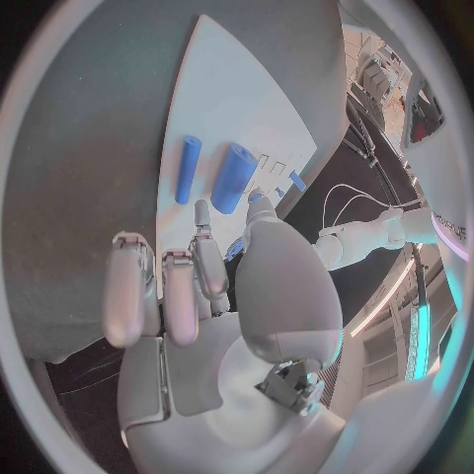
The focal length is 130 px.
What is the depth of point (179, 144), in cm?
9.3
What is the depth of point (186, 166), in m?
0.096
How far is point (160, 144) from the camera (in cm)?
8.5
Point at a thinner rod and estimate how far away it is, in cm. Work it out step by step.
Location: (189, 168)
Edge pixels: (181, 203), (194, 136)
Size in the image = √((194 - 181)² + (203 - 136)²) = 68 px
Real size ≈ 5.0 cm
Depth = focal length × real size / size in the image = 130 × 5.0 / 68 = 9.6 cm
